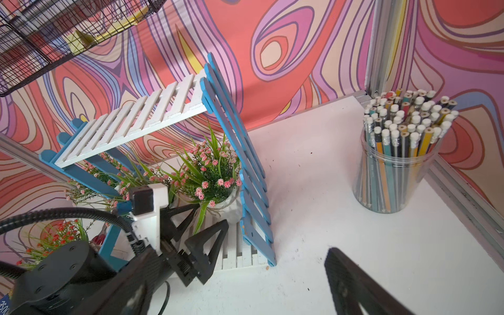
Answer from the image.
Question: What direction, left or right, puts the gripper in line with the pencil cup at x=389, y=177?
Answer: right

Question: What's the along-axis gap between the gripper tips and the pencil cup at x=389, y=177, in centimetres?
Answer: 15 cm

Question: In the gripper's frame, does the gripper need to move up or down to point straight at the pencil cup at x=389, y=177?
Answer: down

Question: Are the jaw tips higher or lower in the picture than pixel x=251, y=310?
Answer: higher

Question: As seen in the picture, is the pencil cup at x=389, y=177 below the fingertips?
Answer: no

